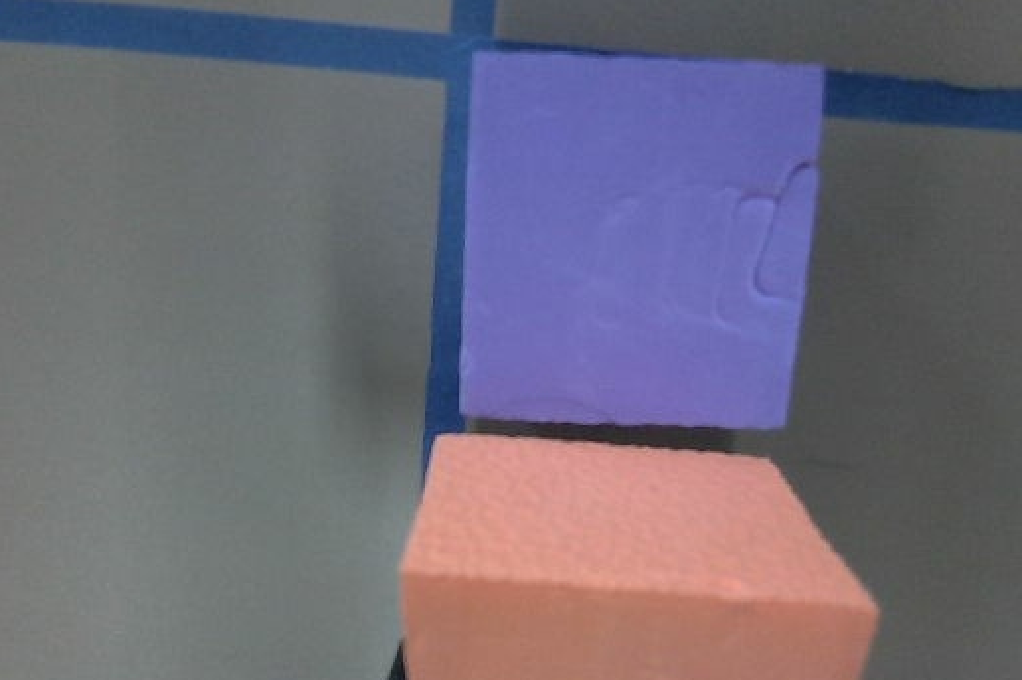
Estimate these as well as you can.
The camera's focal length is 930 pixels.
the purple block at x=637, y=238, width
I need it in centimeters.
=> 5.8 cm
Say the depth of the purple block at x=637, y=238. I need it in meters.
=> 0.155 m
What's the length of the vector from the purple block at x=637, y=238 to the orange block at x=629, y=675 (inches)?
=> 2.9 in
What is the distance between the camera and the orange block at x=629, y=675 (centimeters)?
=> 11.7 cm
